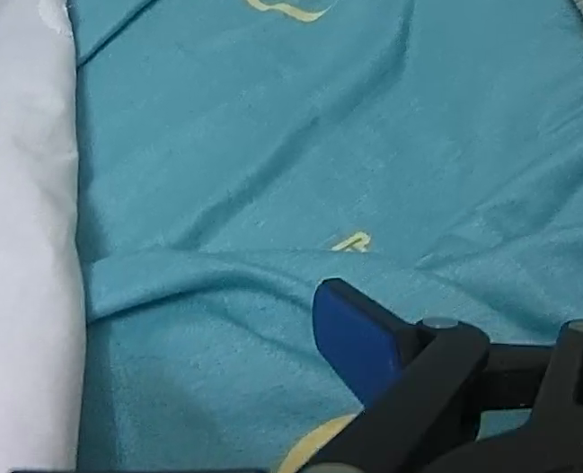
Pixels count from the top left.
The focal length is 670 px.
Q1. Which one is more in the foreground, the surface at (140, 53) or the surface at (286, 385)?
A1. the surface at (286, 385)

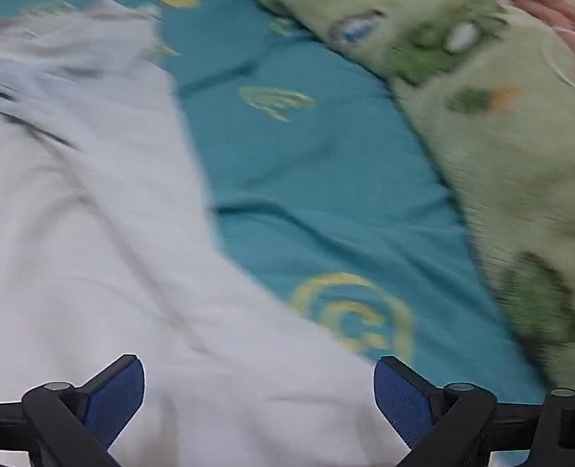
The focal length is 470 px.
Q2. Which one is more in the foreground, the surface at (464, 449) or the surface at (457, 330)?
A2. the surface at (464, 449)

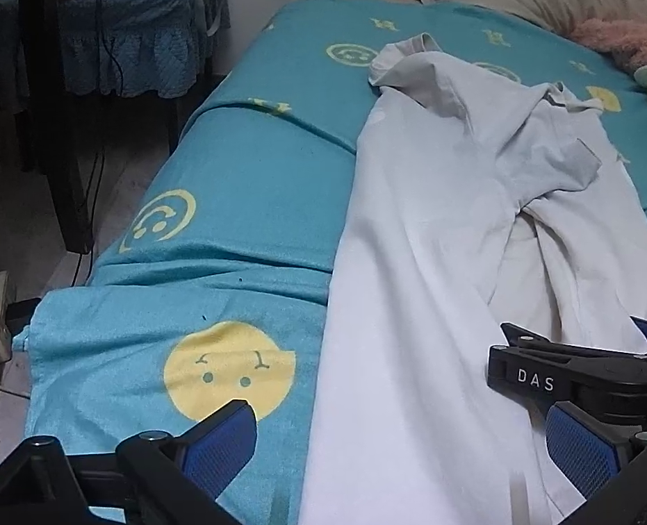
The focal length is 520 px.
Q3. Which one is more in the foreground, the surface at (39, 328) or the surface at (609, 72)?
A3. the surface at (39, 328)

